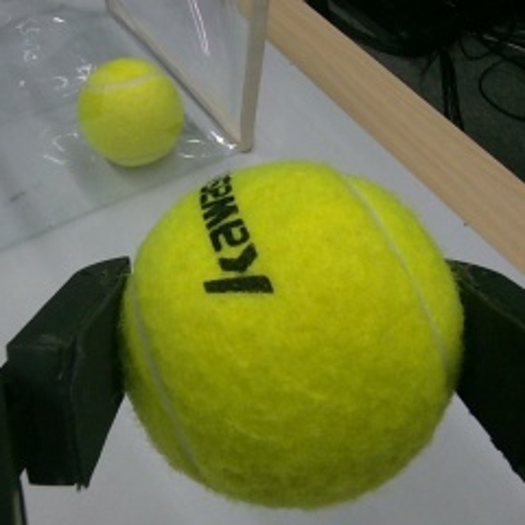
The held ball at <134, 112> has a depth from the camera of 28.1 cm.
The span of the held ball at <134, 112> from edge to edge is 6.6 cm.
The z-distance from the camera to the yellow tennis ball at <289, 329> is 6.9 cm.
